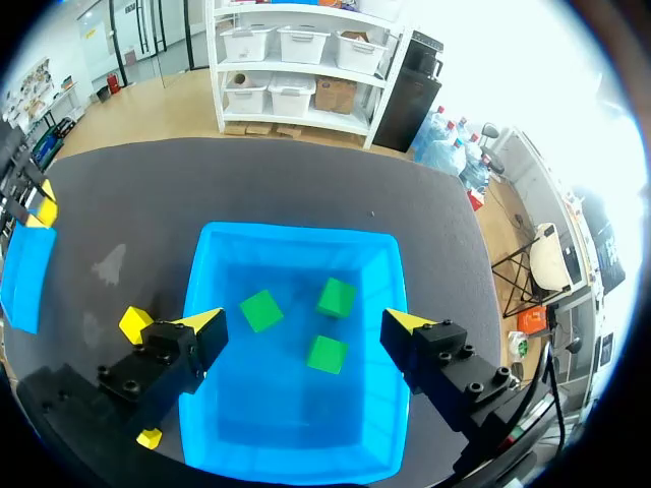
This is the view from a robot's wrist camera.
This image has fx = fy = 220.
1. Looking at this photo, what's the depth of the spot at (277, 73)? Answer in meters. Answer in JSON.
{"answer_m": 1.19}
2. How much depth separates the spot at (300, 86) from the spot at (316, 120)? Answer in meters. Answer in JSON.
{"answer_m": 0.18}
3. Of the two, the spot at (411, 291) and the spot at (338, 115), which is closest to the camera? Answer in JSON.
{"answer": "spot at (411, 291)"}
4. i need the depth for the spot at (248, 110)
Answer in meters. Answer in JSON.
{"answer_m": 1.23}
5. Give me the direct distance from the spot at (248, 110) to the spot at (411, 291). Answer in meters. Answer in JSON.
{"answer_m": 1.47}
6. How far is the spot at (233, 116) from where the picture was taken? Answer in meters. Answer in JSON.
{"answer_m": 1.25}
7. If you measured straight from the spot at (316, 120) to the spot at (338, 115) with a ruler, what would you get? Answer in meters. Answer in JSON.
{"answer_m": 0.19}
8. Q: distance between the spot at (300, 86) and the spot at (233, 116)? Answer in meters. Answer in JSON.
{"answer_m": 0.50}
